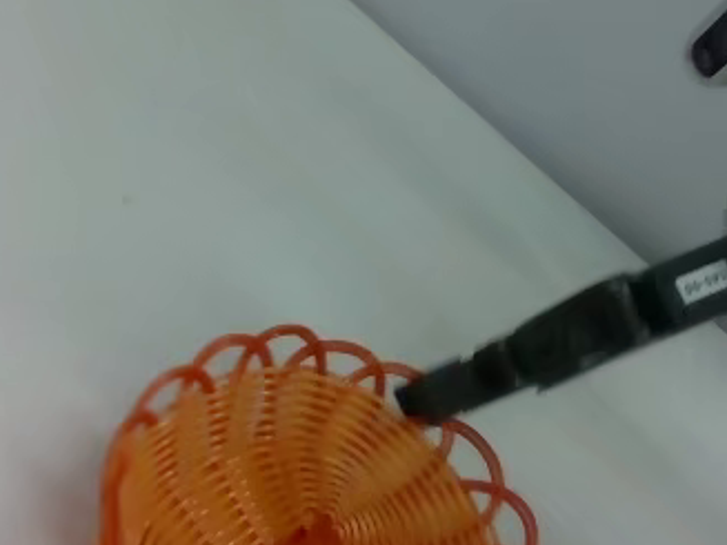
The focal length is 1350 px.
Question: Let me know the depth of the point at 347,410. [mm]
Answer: 445 mm

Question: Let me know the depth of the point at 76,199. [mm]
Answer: 521 mm

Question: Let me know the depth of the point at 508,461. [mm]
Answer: 570 mm

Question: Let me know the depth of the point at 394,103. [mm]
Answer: 814 mm

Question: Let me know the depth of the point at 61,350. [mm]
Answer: 445 mm

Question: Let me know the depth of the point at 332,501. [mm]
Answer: 443 mm

